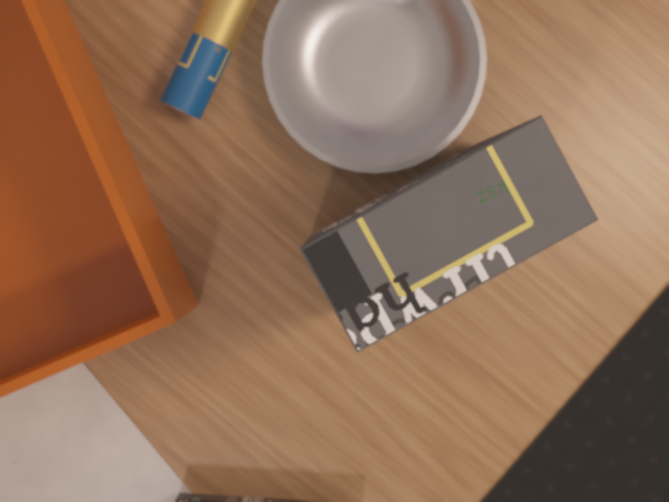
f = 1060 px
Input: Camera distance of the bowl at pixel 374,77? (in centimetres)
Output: 50.7 cm
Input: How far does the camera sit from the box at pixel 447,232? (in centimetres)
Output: 35.2 cm
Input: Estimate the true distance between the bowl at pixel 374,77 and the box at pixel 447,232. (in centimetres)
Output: 17.4 cm
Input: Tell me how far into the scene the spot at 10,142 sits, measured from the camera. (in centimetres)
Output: 50.8 cm
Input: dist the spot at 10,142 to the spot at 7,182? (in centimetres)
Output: 1.9 cm
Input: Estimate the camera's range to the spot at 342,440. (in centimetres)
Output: 51.8 cm
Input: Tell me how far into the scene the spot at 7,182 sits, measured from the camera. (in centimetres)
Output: 50.9 cm
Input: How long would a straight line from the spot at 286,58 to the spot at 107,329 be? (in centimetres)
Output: 15.6 cm
